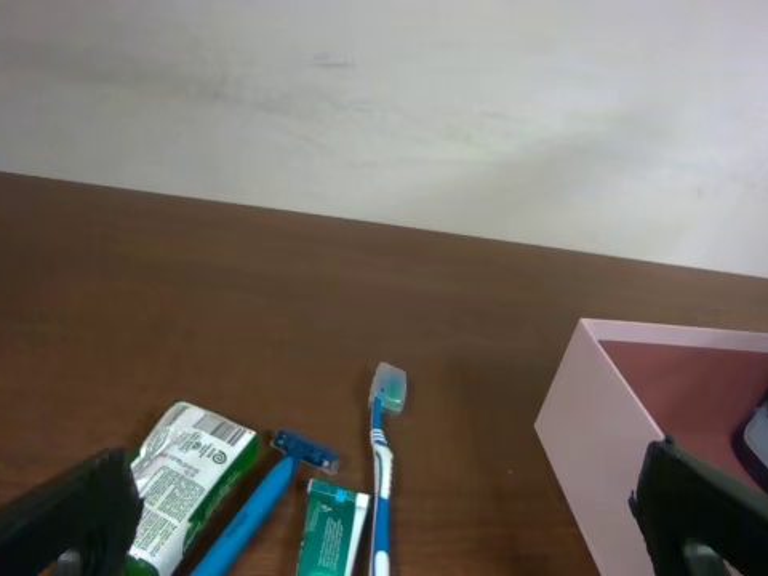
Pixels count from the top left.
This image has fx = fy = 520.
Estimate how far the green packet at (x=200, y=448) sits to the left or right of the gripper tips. Left 96 mm
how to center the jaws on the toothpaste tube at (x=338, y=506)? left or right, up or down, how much Left 28 mm, down 150 mm
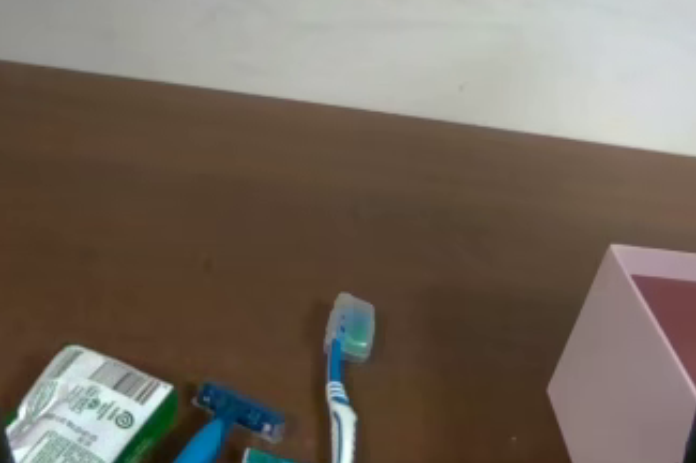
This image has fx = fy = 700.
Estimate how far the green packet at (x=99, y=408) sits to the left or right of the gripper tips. Left 96 mm
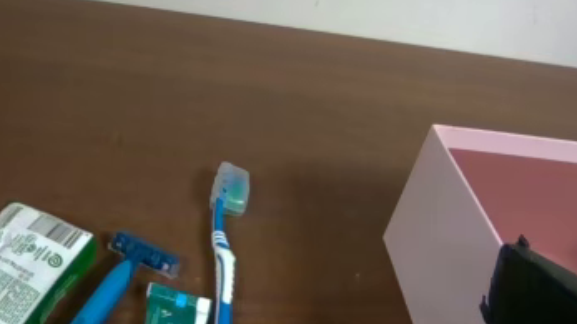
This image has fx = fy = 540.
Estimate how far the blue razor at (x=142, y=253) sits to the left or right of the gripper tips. Left 51 mm
